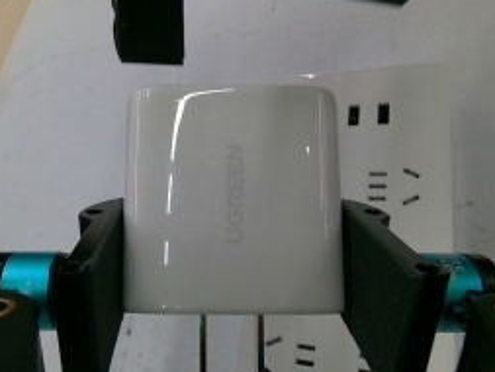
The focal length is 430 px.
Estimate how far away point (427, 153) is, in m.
0.20
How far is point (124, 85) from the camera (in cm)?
33.4
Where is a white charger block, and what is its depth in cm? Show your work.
Location: (233, 202)
Edges: (233, 89), (233, 312)
Apparent size = 312 - 89 = 223 px
Real size ~ 4.3 cm
Distance from the camera = focal length * real size / apparent size = 430 * 4.3 / 223 = 8.3 cm
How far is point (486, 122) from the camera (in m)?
0.22
